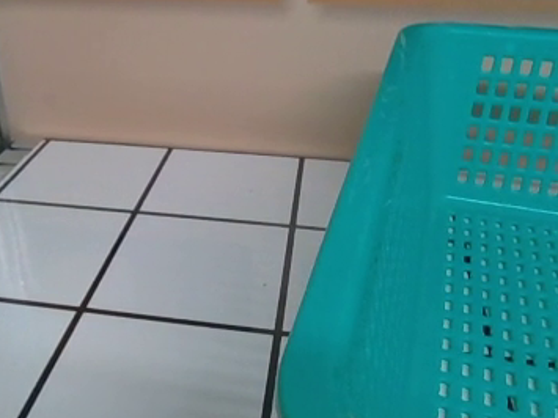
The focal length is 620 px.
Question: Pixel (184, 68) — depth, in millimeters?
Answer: around 487 mm

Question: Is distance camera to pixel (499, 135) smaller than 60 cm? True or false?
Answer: true

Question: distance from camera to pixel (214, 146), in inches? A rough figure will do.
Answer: around 20 in

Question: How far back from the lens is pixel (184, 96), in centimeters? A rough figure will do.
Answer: around 50 cm

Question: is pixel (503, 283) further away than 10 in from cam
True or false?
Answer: true

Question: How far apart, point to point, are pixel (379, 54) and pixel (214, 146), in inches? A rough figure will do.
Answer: around 6 in

